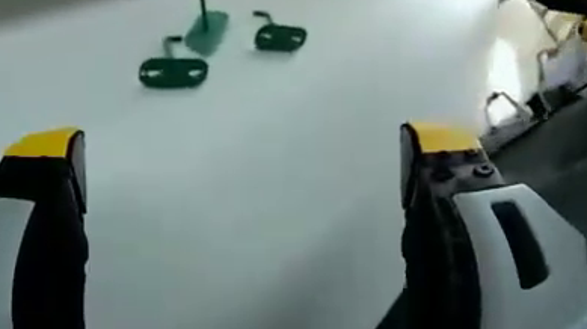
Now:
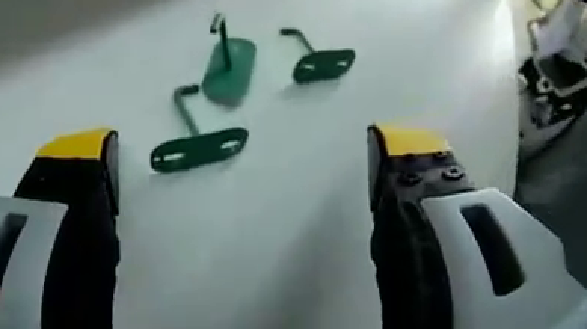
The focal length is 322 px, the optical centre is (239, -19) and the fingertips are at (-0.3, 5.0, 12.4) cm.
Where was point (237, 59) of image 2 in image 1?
[213, 25]
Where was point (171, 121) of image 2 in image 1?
[158, 53]
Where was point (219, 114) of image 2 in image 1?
[192, 54]
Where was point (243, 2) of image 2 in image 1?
out of view
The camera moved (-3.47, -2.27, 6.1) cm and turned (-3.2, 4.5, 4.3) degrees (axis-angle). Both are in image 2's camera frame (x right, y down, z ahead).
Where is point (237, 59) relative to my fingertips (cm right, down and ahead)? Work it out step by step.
Match in image 1: (213, 25)
Lens distortion: small
Corrected for the turn = (213, 25) rotated by (3.2, -4.5, -4.3) degrees = (190, 10)
Disparity in y = 10 - 59 = -49 px
Pixels from centre = 10 - (-19) = 29 px
Depth = (focal length * move down - pixels from centre * move ahead) / disparity = (322 * (-2.27) - 29 * 6.1) / (-49) = (-730.94 - 176.9) / (-49) = -907.84 / (-49) = 18.5 cm
Right of the camera = (x - centre x) * depth / focal length = (237 - 239) * 18.5 / 322 = -0.1 cm
Down from the camera = (y - centre y) * depth / focal length = (59 - (-19)) * 18.5 / 322 = 4.5 cm
Offset = (right, down, depth) - fingertips = (-0.1, 4.5, 18.5) - (-0.3, 5.0, 12.4) = (0.2, -0.5, 6.1) cm
Between the fingers? no
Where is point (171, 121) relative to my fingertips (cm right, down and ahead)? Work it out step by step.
Match in image 1: (158, 53)
Lens distortion: too large to triangulate
Estimated depth ~ 14.1 cm
Right of the camera ~ -3.2 cm
Down from the camera ~ 6.7 cm
Offset = (right, down, depth) - fingertips = (-3.2, 6.7, 14.1) - (-0.3, 5.0, 12.4) = (-2.9, 1.7, 1.7) cm
Between the fingers? no
